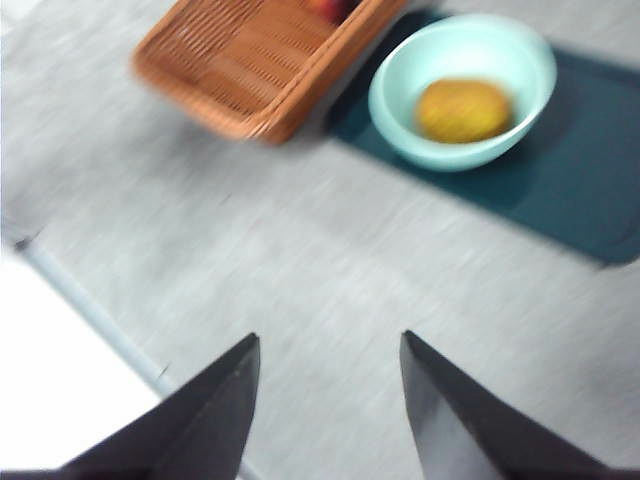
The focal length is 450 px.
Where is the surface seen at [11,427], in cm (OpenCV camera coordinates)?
(-26.3, 15.7, 37.4)

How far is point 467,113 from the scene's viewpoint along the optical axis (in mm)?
321

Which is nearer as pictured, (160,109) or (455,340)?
(455,340)

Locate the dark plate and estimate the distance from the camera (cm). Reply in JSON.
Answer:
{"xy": [590, 191], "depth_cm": 32.0}

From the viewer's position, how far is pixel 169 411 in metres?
0.082

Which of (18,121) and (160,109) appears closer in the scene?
(160,109)

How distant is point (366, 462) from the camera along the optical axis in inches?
11.51

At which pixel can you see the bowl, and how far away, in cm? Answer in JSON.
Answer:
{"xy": [440, 62], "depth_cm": 36.6}

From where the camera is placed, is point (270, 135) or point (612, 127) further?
point (270, 135)

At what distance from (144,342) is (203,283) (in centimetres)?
6.7

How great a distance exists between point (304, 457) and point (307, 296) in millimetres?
112

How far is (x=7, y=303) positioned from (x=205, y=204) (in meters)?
0.213

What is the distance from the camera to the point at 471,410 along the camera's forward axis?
0.081 m

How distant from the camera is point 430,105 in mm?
335

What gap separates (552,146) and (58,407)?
44.2cm

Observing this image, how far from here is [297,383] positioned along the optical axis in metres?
0.325

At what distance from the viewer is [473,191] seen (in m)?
0.344

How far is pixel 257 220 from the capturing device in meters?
0.391

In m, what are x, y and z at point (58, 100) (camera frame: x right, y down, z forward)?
(-0.320, -0.164, 0.538)
